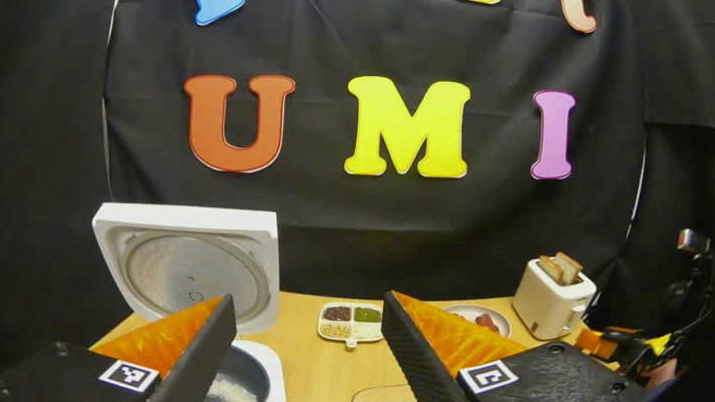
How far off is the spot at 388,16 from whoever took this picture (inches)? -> 27.9
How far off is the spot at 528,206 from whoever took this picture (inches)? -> 34.1
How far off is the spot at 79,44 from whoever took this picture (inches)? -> 20.0
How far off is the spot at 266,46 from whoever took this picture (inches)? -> 28.5
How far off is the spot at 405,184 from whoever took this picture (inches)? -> 33.5
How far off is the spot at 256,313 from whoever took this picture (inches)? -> 15.7
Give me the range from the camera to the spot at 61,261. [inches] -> 23.1
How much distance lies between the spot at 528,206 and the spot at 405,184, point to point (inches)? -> 15.5
